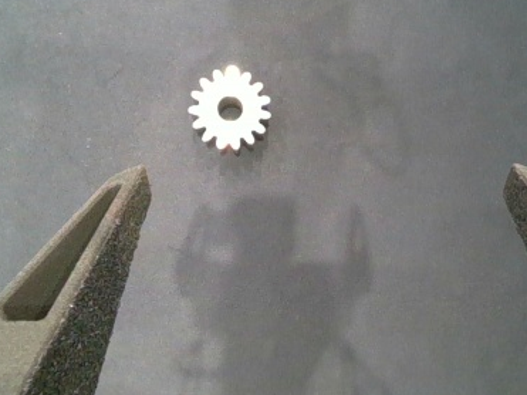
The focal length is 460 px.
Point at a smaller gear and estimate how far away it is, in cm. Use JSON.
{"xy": [229, 110], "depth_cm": 30.5}
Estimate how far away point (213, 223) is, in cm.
31.3
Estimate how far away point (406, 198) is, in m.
0.33
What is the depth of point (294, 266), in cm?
31.9
